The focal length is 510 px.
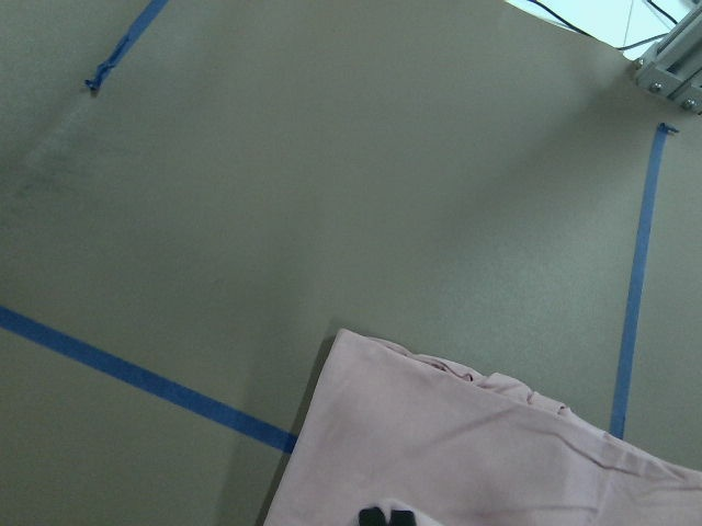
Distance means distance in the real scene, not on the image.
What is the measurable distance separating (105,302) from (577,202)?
1.076 feet

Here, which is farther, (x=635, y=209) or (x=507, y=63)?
(x=507, y=63)

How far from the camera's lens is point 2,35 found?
33.6cm

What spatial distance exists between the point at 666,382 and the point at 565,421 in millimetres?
84

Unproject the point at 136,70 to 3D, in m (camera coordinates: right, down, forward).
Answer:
(-0.146, -0.133, 0.347)

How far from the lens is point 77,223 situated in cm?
30.1

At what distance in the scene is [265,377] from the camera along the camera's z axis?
0.29m

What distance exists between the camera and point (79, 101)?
33.0cm

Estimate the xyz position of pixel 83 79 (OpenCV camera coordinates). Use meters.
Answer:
(-0.177, -0.123, 0.336)

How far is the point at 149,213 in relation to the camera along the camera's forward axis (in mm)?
312

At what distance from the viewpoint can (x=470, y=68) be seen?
1.343ft

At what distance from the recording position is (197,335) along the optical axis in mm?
290

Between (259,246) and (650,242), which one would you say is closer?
(259,246)

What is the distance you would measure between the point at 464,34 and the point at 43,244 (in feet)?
1.15

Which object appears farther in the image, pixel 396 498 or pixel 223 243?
pixel 223 243

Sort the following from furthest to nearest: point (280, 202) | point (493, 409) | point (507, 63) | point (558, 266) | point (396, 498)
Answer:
point (507, 63) > point (558, 266) > point (280, 202) > point (493, 409) > point (396, 498)

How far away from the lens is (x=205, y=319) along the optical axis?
0.29 metres

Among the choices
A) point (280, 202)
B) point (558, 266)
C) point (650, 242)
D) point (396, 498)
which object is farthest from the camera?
point (650, 242)

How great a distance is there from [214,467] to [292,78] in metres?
0.27

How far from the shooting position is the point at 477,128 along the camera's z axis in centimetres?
38.8

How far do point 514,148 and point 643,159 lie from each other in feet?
0.37

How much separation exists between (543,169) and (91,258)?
1.038 ft

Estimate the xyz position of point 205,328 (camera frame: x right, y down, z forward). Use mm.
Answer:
(-84, 36, 293)
